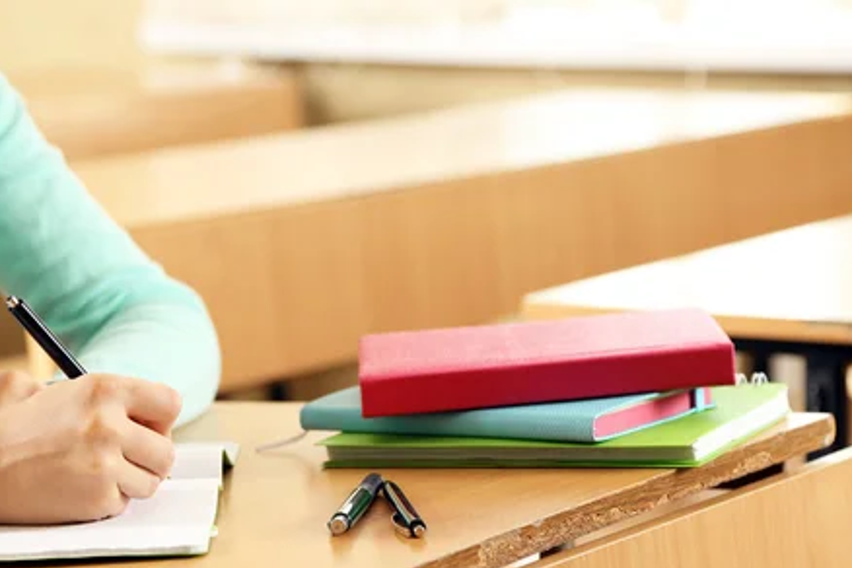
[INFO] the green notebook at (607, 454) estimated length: 0.9 ft
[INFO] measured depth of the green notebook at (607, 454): 5.5 ft
